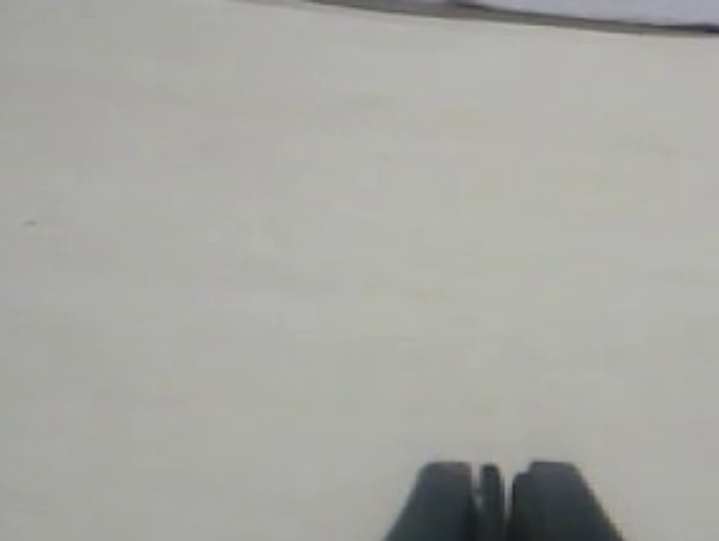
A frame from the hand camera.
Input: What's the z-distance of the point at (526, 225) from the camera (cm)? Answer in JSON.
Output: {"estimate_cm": 50.1}
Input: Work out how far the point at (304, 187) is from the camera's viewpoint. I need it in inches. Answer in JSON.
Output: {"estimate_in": 20.3}
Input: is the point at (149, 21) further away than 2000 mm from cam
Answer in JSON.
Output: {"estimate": false}
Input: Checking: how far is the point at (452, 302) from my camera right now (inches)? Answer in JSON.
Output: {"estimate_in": 18.0}
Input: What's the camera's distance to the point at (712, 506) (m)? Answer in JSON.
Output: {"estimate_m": 0.376}
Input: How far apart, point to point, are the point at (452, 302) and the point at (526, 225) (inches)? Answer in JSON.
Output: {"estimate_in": 2.5}
